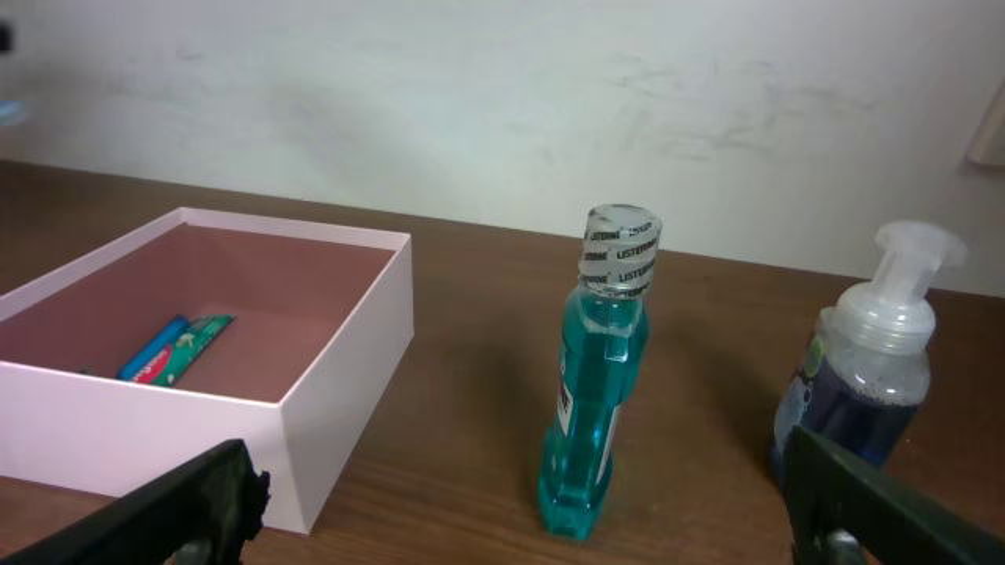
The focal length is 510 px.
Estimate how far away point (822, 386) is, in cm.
27.7
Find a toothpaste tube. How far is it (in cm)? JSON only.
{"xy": [162, 369], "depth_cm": 35.0}
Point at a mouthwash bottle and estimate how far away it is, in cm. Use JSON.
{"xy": [605, 320], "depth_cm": 21.2}
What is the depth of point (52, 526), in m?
0.26
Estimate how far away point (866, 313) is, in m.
0.26
